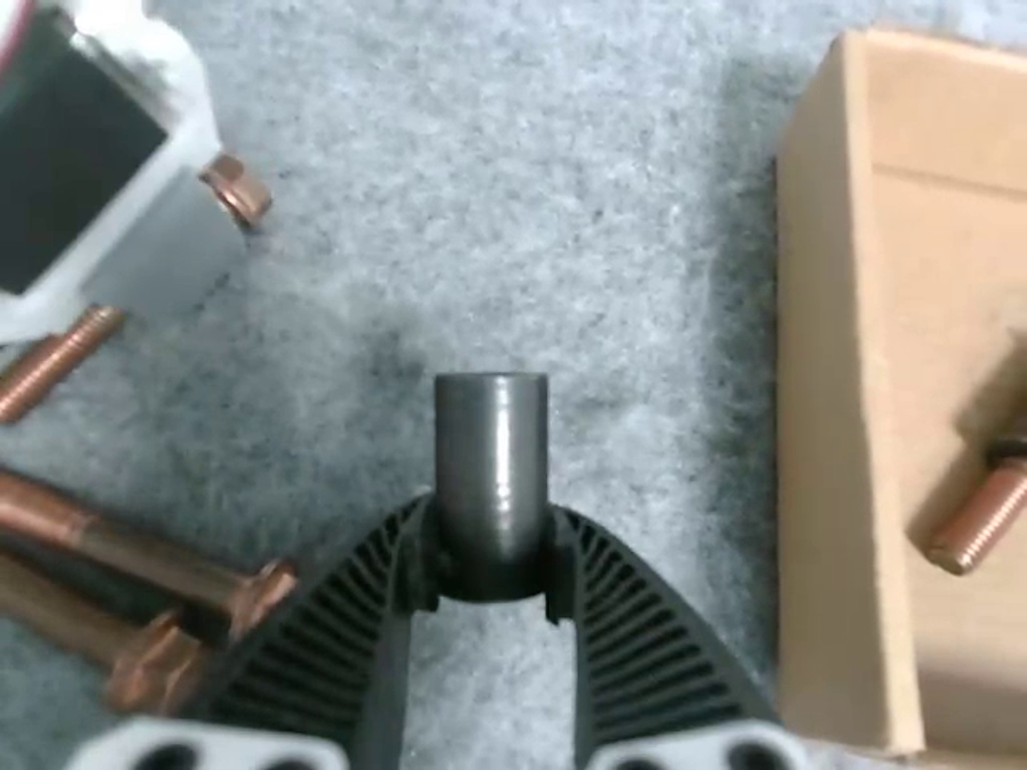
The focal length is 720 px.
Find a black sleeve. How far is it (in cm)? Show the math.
Position in the image: (490, 459)
Endpoints: (491, 372), (491, 602)
Size in the image = 602 - 372 = 230 px
Real size ≈ 3.6 cm
Distance = focal length · real size / size in the image = 720 · 3.6 / 230 = 11.3 cm
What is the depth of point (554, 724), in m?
0.141
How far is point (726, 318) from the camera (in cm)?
18.0
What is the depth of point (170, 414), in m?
0.152
